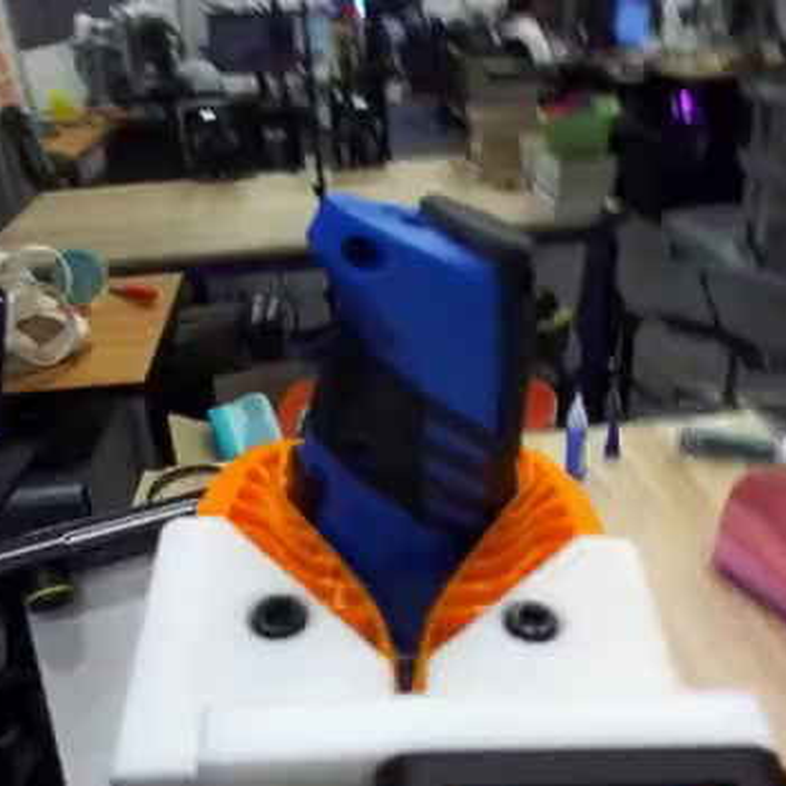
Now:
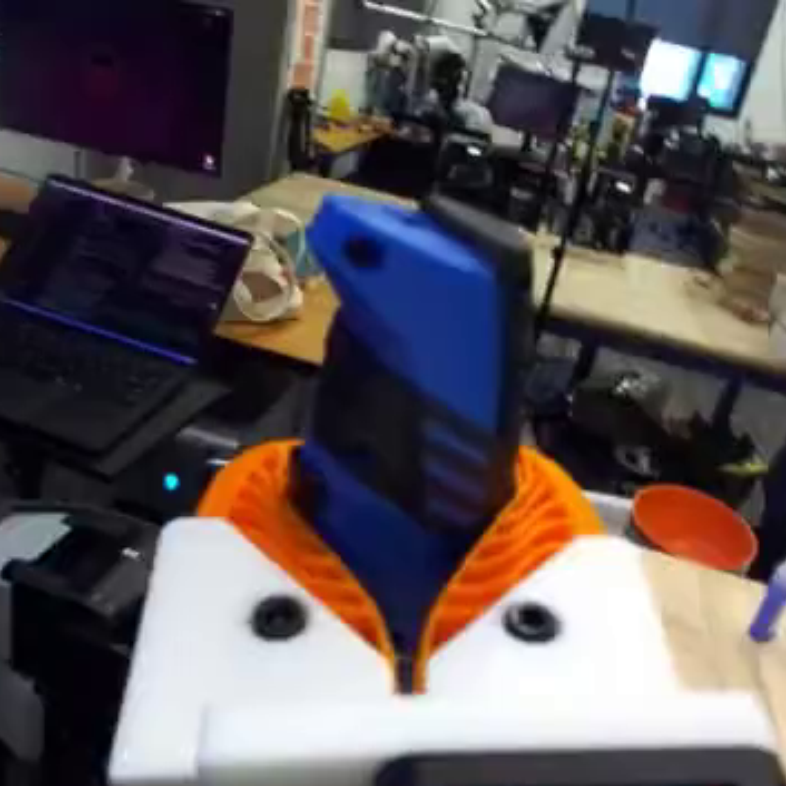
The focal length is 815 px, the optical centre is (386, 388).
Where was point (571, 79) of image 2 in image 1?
[276, 6]
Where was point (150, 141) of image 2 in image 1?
out of view
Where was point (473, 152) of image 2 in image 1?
[207, 116]
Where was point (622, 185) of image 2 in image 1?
[357, 100]
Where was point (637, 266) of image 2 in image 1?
[401, 171]
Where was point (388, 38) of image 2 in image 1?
[84, 21]
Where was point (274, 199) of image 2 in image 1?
[25, 232]
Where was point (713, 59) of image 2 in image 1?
out of view
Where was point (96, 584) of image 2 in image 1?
out of view
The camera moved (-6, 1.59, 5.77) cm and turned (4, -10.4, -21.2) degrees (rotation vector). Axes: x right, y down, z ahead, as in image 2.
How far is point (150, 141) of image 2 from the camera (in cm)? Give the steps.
Same point in image 1: out of view, so can't triangulate
Depth by eye ≈ 175.5 cm
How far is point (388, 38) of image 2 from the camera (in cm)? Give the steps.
Same point in image 1: (84, 21)
Lens distortion: small
With the camera's turn undone = (84, 21) rotated by (-4, 10.4, 21.2) degrees = (377, 45)
Disparity in x = 377 − 388 = -11 px
Pixels from centre = 377 − 386 = -9 px
Depth = (focal length × move right − pixels from centre × move ahead) ÷ disparity = (815 × (-6) − (-9) × 5.77) ÷ (-11) = (-4890 − (-51.93)) ÷ (-11) = -4838.07 ÷ (-11) = 439.8 cm
